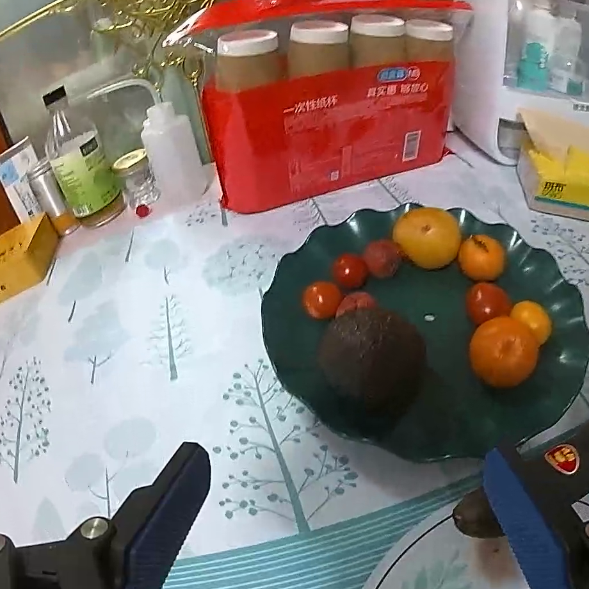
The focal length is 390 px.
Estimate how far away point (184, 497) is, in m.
0.093
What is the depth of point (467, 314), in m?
0.283
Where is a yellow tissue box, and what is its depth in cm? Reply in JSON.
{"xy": [588, 188], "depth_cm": 34.0}
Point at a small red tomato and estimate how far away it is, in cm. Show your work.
Position in the image: (321, 298)
Edges: (312, 317), (329, 282)
Span in pixels = sqrt((329 - 312)^2 + (317 - 282)^2) = 39 px
Real span ≈ 2.8 cm
Distance from the camera = focal length * real span / span in pixels = 390 * 2.8 / 39 = 28.0 cm
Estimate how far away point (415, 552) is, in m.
0.191
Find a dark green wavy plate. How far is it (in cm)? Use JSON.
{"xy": [456, 417], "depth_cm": 23.3}
